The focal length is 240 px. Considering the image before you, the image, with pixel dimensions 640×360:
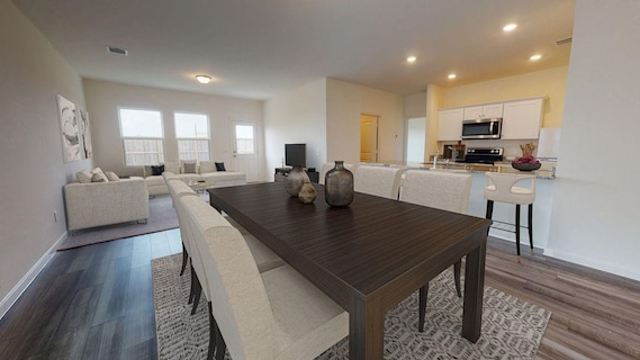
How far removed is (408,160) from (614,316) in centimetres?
558

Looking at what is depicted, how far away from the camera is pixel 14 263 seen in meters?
2.12

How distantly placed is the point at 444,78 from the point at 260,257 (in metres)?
5.22

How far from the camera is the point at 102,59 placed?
13.4 feet

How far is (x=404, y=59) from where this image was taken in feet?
12.8

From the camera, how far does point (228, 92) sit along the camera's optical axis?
6.58 metres

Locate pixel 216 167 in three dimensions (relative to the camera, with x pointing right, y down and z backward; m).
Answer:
(-2.83, -0.37, -6.81)

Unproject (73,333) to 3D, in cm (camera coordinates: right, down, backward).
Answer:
(-158, 99, -165)

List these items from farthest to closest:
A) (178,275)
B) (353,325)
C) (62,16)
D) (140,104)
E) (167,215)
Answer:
(140,104)
(167,215)
(62,16)
(178,275)
(353,325)

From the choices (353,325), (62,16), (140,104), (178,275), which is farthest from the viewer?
(140,104)

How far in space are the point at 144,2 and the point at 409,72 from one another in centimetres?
412

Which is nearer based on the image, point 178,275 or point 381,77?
point 178,275

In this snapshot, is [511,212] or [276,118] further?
[276,118]

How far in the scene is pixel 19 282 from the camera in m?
2.14

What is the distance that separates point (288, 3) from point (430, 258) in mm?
2682

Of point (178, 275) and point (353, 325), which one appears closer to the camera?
point (353, 325)

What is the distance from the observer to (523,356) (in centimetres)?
135

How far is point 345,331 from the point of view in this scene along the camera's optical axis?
105cm

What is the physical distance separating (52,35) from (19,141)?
181 cm

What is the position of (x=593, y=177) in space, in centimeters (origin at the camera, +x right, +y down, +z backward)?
(264, -3, -222)

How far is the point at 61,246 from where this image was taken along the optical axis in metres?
3.06

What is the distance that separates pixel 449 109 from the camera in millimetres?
5358

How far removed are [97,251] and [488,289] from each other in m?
4.07
